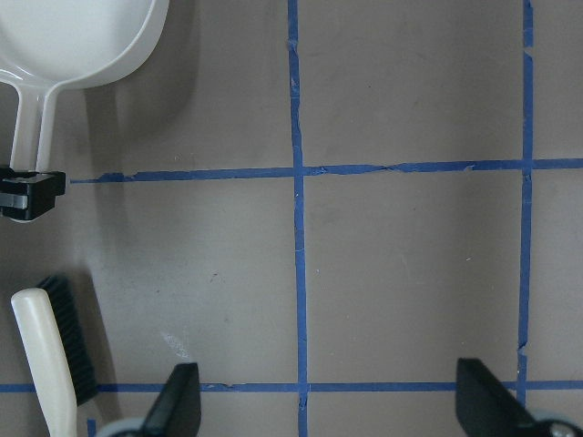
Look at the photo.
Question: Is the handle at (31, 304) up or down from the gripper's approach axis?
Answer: Down.

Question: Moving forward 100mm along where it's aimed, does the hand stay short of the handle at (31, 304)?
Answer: Yes.

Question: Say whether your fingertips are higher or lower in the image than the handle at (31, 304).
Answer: Lower.

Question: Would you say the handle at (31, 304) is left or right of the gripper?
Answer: Left.

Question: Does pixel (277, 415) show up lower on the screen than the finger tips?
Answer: Yes.

